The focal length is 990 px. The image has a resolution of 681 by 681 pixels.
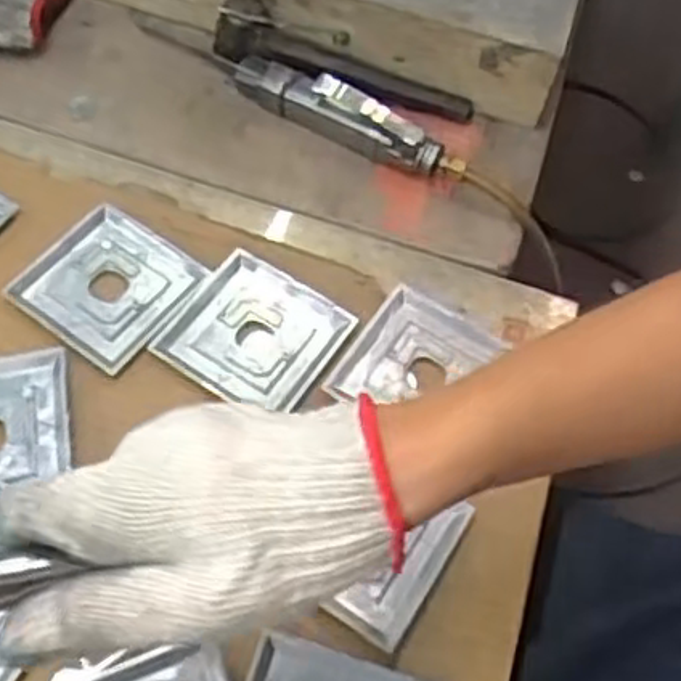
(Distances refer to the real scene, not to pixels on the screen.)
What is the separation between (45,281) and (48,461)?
11.5cm

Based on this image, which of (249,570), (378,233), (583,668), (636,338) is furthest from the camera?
(378,233)

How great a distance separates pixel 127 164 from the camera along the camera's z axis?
2.111ft

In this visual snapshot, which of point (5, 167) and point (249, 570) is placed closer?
point (249, 570)

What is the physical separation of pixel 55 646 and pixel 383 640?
208 millimetres

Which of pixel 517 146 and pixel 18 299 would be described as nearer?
pixel 18 299

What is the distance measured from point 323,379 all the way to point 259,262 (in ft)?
0.28

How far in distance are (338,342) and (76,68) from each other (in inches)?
11.48

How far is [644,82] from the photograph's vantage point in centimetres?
166.6

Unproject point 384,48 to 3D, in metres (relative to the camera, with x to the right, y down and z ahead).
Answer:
(0.031, -0.203, 0.667)

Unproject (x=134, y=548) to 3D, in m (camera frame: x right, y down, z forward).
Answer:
(-0.070, 0.070, 0.342)

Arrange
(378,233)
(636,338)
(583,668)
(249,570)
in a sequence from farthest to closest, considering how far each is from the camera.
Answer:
(378,233), (583,668), (636,338), (249,570)

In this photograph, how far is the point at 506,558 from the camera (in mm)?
533

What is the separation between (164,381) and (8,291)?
110mm

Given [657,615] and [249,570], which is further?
[657,615]

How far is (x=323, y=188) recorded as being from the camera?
2.118ft

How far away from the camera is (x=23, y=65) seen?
2.234ft

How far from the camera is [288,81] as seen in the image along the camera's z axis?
26.27 inches

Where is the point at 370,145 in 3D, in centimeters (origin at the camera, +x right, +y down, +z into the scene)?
(2.0, -13.1, 65.1)

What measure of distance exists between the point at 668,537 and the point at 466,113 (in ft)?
1.01

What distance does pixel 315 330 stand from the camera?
58.3 cm

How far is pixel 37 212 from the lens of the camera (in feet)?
2.02

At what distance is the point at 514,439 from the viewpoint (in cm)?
38.3
